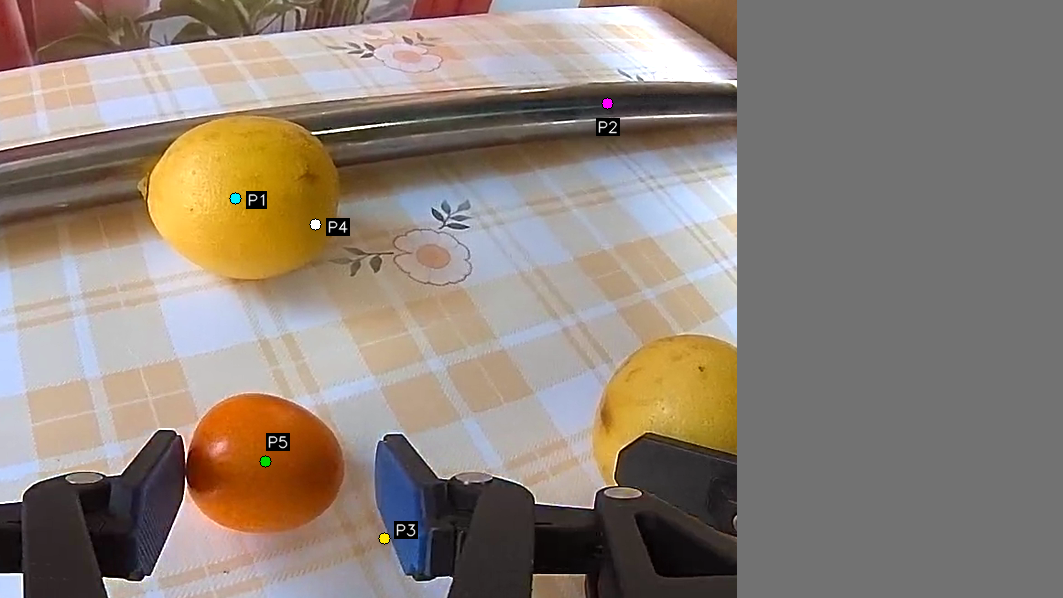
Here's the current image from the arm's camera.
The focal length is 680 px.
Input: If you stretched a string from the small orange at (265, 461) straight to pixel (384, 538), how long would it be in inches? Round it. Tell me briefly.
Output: About 2 in, straight-line.
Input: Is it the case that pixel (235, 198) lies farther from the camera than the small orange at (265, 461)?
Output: yes
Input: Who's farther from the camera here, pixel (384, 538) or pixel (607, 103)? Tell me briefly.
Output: Farther: pixel (607, 103)
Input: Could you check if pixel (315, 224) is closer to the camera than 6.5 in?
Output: no
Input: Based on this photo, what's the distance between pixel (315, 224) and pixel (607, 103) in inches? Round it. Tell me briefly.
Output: Approximately 8 in.
